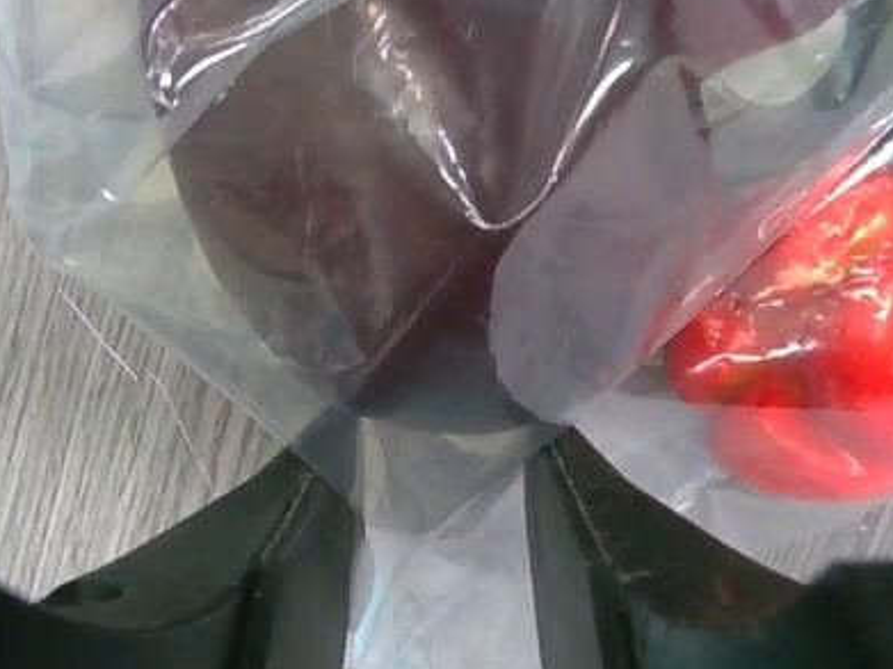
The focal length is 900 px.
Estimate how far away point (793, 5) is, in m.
0.137
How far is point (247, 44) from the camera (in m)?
0.114
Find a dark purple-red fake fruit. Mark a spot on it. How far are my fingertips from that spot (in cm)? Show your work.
Where the fingertips would meet: pixel (440, 428), depth: about 14.9 cm
Dark purple-red fake fruit: pixel (346, 179), depth: about 11.3 cm
Ahead = object depth - fingertip depth = 11.3 - 14.9 = -3.6 cm
Right of the fingertips: about -1.1 cm
Down from the fingertips: about -3.6 cm
Total distance = sqrt(ahead^2 + right^2 + down^2) = sqrt((-3.6)^2 + (-1.1)^2 + (-3.6)^2) = 5.2 cm
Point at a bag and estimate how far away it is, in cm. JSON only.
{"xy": [432, 83], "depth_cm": 11.2}
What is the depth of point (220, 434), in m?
0.181
